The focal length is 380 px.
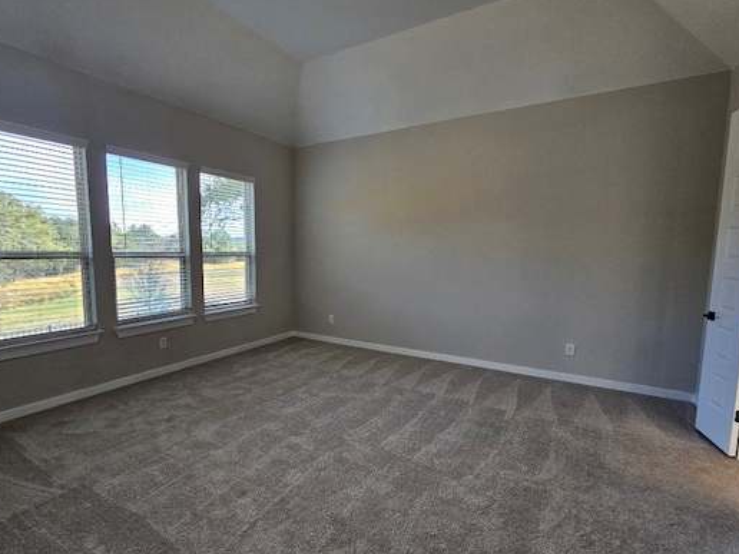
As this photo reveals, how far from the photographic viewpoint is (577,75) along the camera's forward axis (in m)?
3.78

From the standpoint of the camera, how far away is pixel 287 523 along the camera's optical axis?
1.88m

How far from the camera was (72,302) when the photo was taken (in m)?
3.25

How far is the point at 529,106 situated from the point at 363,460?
381cm

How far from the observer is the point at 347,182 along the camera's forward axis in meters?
5.30

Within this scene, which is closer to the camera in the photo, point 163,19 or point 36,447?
point 36,447

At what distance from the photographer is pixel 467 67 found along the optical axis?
3.96 meters

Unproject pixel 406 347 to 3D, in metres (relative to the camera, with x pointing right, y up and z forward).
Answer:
(0.46, -0.93, 5.01)

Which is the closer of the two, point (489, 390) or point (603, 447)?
point (603, 447)

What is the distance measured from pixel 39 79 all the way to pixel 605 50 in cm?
473

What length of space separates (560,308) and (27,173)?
5007mm

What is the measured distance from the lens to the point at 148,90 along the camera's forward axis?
364cm

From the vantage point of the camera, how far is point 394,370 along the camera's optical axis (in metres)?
4.35

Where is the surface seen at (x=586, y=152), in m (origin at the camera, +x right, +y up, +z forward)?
(2.11, 1.21, 3.96)

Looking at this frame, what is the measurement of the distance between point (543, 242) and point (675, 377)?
67.3 inches

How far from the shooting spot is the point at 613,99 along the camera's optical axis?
151 inches

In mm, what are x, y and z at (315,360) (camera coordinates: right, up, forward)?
(-686, -1042, 4667)

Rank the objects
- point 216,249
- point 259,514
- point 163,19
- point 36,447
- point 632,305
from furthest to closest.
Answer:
point 216,249 → point 632,305 → point 163,19 → point 36,447 → point 259,514

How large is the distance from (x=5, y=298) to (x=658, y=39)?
5661 mm

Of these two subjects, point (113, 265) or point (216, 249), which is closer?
point (113, 265)

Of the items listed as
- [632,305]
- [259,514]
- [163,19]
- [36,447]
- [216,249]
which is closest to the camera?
[259,514]

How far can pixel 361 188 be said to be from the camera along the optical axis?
5205mm

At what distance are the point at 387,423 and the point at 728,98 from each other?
391 centimetres
